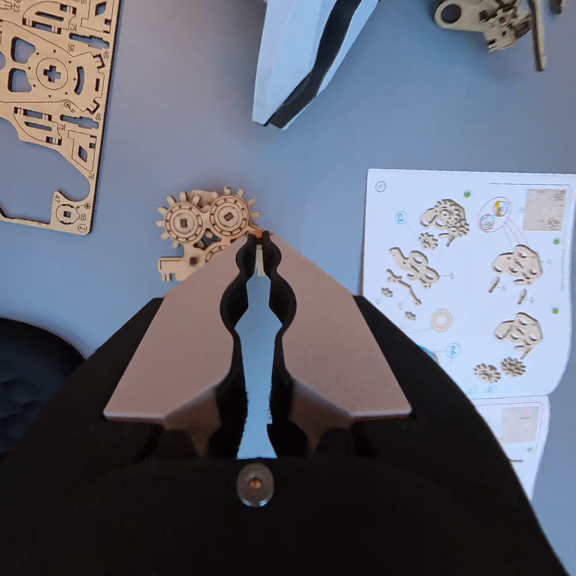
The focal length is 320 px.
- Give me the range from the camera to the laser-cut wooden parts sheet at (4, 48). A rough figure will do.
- 14 cm.
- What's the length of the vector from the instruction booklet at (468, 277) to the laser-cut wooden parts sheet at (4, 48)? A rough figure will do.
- 29 cm.
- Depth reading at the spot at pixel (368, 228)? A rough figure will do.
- 20 cm.
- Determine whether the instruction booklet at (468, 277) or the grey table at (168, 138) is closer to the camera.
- The grey table.
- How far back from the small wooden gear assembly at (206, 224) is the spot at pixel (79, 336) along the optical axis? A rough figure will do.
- 3 cm.
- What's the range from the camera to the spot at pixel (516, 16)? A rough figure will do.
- 16 cm.
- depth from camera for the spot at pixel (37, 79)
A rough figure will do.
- 14 cm.
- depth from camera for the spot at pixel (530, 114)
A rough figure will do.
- 20 cm.
